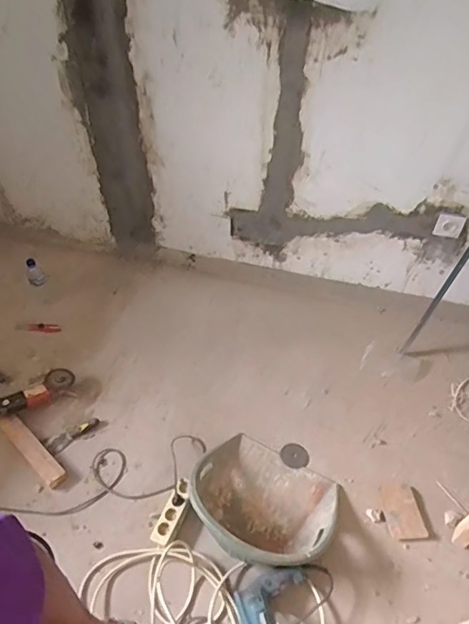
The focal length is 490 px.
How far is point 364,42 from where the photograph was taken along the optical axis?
1346 mm

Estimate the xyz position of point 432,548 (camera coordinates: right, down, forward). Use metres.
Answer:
(0.577, 0.692, 1.432)

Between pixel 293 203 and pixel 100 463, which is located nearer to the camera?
pixel 100 463

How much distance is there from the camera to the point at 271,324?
194.0 cm

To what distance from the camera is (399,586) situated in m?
1.37

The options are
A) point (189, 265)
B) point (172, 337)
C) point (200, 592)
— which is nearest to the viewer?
point (200, 592)

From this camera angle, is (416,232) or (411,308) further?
(411,308)

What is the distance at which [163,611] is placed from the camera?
127.7 cm

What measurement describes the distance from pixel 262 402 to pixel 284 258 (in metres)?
0.62

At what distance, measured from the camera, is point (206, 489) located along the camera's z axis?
148.0cm

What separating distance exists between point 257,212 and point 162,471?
0.99 metres

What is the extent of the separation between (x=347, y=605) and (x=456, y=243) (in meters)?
1.22

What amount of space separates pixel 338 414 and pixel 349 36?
1.18 m

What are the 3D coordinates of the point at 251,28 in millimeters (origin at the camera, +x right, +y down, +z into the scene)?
(48, -809, 1397)

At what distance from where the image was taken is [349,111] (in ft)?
4.91

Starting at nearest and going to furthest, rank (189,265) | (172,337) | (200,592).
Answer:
(200,592) → (172,337) → (189,265)

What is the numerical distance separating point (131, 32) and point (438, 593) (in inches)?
72.99

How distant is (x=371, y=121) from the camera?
1.51m

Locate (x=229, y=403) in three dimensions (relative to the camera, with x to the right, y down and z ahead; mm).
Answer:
(-19, 323, 1724)

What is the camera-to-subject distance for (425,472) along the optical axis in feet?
5.18

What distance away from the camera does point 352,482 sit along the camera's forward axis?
5.116 ft

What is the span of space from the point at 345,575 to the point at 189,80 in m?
1.54

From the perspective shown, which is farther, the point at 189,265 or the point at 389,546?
the point at 189,265
